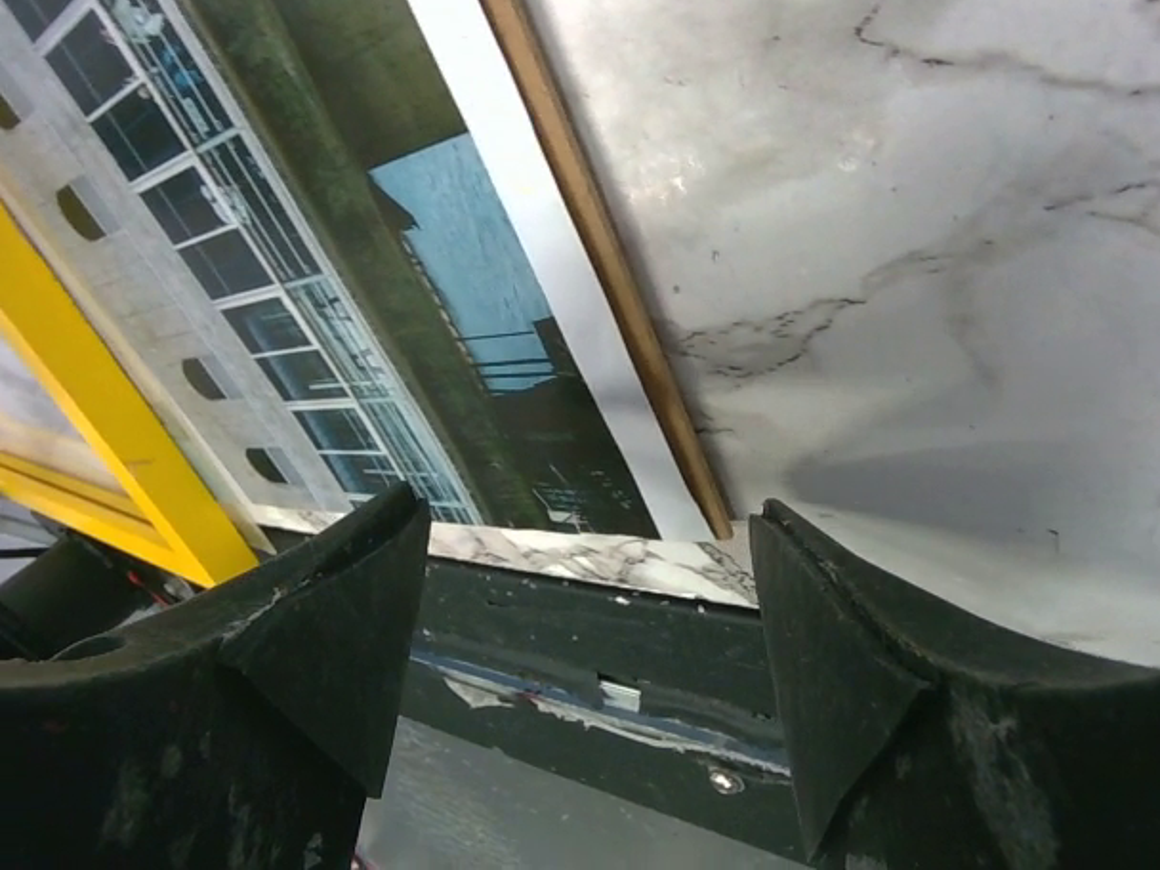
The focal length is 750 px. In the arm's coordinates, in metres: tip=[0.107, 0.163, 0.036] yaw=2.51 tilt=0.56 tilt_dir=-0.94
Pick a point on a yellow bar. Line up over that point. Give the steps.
Yellow bar: pixel (44, 325)
Going straight down, the gripper lands at: (635, 457)
Offset right in the picture ≈ -0.226 m
Offset up in the picture ≈ -0.028 m (measured parallel to the ground, though from here the point appears above the landing spot)
Picture right, in the arm's axes = (cos(yaw), sin(yaw)) = (cos(2.51), sin(2.51)) = (-0.807, 0.590)
Picture up, in the arm's axes = (-sin(yaw), cos(yaw)) = (-0.590, -0.807)
Move = offset right × picture right + offset up × picture up = -0.226 × (-0.807, 0.590) + (-0.028) × (-0.590, -0.807) = (0.199, -0.111) m
Target = tip + move = (0.107, 0.163) + (0.199, -0.111) = (0.306, 0.052) m
Length of the move = √(0.199² + (-0.111)²) = 0.228 m
Lined up to begin with (within 0.02 m)? 0.228 ≥ 0.02, so no
